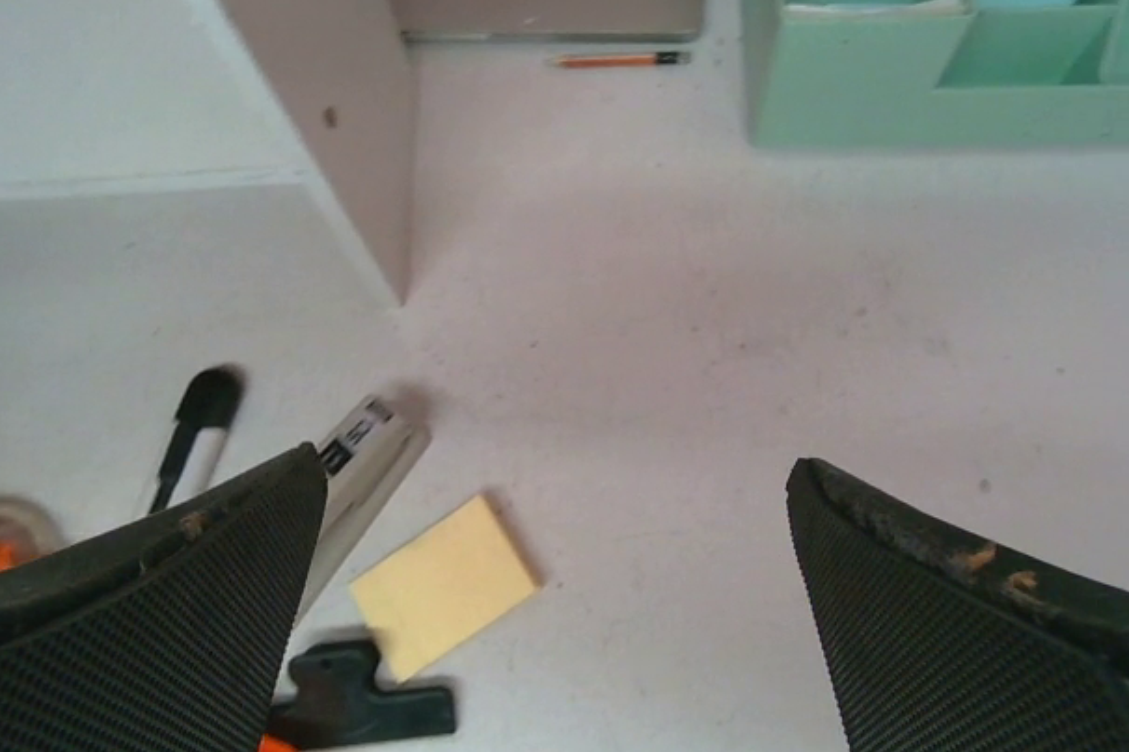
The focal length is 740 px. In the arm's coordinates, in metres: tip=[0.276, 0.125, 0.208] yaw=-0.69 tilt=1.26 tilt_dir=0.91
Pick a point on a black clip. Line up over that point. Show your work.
Black clip: at (362, 702)
Going straight down, the gripper lands at: (601, 587)
Error right in the image ~ -0.103 m
Error up in the image ~ -0.050 m
Image right, in the arm's axes = (cos(yaw), sin(yaw)) = (cos(-0.69), sin(-0.69)) = (0.771, -0.637)
Image up, in the arm's axes = (-sin(yaw), cos(yaw)) = (0.637, 0.771)
Move = error right * image right + error up * image up = -0.103 * (0.771, -0.637) + (-0.050) * (0.637, 0.771) = (-0.111, 0.027) m
Target = tip + move = (0.276, 0.125) + (-0.111, 0.027) = (0.165, 0.152) m
Distance to move = sqrt((-0.111)**2 + 0.027**2) = 0.114 m
Already lined up (within 0.02 m)? 0.114 >= 0.02, so no
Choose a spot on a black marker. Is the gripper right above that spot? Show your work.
Black marker: at (198, 423)
Going straight down, the gripper lands at: (601, 587)
Error right in the image ~ -0.199 m
Error up in the image ~ 0.077 m
Image right, in the arm's axes = (cos(yaw), sin(yaw)) = (cos(-0.69), sin(-0.69)) = (0.771, -0.637)
Image up, in the arm's axes = (-sin(yaw), cos(yaw)) = (0.637, 0.771)
Move = error right * image right + error up * image up = -0.199 * (0.771, -0.637) + 0.077 * (0.637, 0.771) = (-0.104, 0.186) m
Target = tip + move = (0.276, 0.125) + (-0.104, 0.186) = (0.172, 0.311) m
Distance to move = sqrt((-0.104)**2 + 0.186**2) = 0.213 m
Lined up (within 0.02 m)? 0.213 >= 0.02, so no
